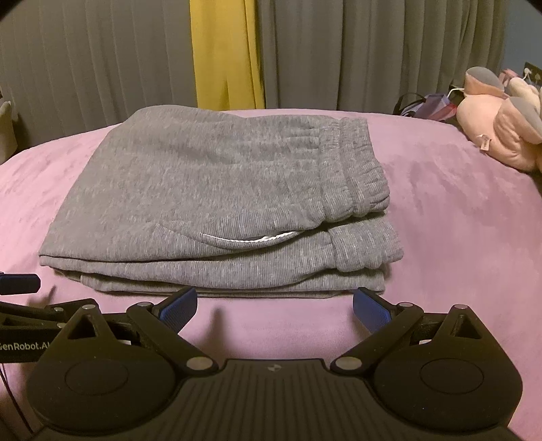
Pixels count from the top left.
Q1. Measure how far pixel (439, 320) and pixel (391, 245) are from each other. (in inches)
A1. 3.7 in

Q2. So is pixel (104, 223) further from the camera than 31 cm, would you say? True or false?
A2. false

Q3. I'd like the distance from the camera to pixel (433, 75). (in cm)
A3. 89.5 cm

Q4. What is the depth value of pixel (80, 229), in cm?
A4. 18.1 cm

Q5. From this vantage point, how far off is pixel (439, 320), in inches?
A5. 2.9 in

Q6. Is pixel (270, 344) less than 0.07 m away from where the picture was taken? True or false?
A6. false

